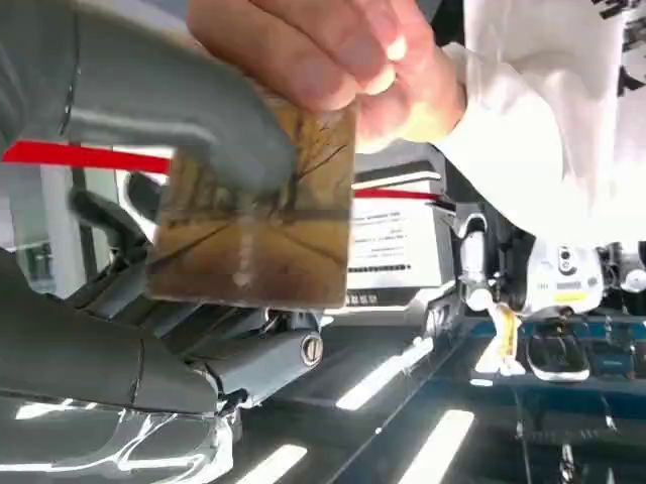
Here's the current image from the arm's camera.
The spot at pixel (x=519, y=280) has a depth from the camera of 174 cm.
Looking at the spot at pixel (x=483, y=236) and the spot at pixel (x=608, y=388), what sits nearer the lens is the spot at pixel (x=483, y=236).
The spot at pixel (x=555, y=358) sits 178 cm from the camera.
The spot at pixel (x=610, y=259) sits 179 cm from the camera.
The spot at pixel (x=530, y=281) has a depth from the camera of 170 cm.
